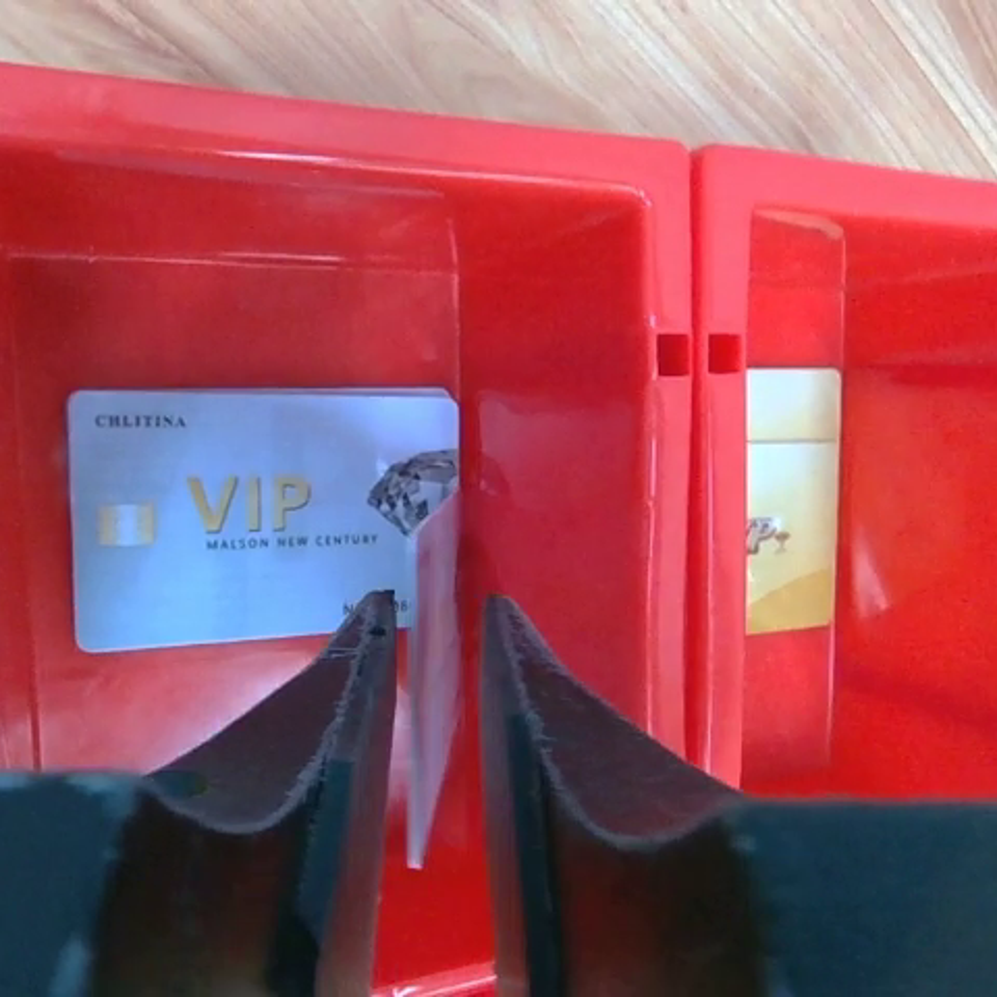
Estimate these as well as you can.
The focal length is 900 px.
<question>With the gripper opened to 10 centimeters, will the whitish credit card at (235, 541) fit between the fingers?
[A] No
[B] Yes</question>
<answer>B</answer>
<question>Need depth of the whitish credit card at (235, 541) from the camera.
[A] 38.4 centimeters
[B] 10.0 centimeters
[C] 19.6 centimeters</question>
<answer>C</answer>
